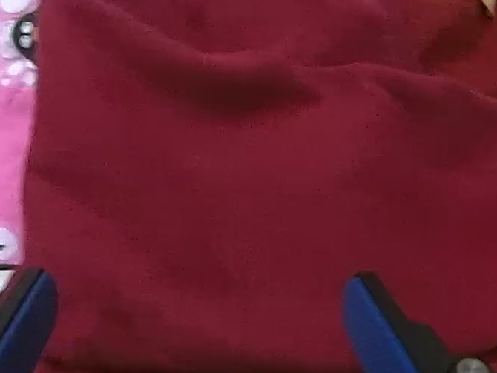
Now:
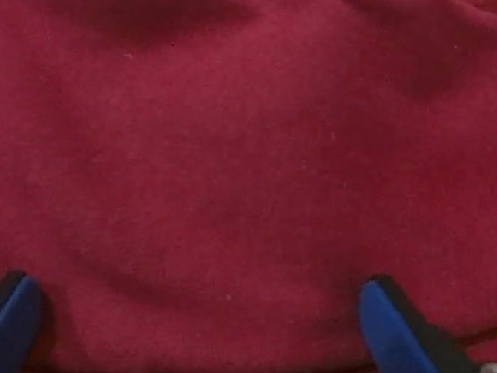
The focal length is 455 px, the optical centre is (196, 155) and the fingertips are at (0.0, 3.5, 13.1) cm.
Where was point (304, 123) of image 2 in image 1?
[351, 187]
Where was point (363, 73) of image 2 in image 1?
[399, 149]
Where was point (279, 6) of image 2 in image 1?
[335, 92]
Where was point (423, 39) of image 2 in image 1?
[446, 123]
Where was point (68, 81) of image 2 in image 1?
[162, 147]
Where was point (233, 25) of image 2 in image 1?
[298, 105]
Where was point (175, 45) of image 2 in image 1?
[250, 120]
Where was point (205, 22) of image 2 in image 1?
[276, 101]
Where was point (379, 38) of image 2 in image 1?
[412, 122]
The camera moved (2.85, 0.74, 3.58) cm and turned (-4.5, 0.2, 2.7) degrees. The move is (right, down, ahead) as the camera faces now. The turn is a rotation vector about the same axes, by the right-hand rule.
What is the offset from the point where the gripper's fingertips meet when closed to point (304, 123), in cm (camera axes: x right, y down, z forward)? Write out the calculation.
Same point in image 1: (351, 187)
Lens distortion: too large to triangulate
Depth by eye ≈ 13.0 cm
Right of the camera = (x - centre x) × depth / focal length = (304 - 196) × 13.0 / 455 = 3.1 cm
Down from the camera = (y - centre y) × depth / focal length = (123 - 155) × 13.0 / 455 = -0.9 cm
From the fingertips = (right, down, depth) - fingertips = (3.1, -0.9, 13.0) - (0.0, 3.5, 13.1) = (3.1, -4.4, -0.1) cm
Between the fingers? no
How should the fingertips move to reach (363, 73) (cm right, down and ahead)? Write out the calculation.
Same point in image 1: (399, 149)
Lens distortion: too large to triangulate
Depth by eye ≈ 13.7 cm
Right of the camera ≈ 5.3 cm
Down from the camera ≈ -2.7 cm
From the fingertips = (right, down, depth) - fingertips = (5.3, -2.7, 13.7) - (0.0, 3.5, 13.1) = (5.3, -6.2, 0.6) cm
Between the fingers? no
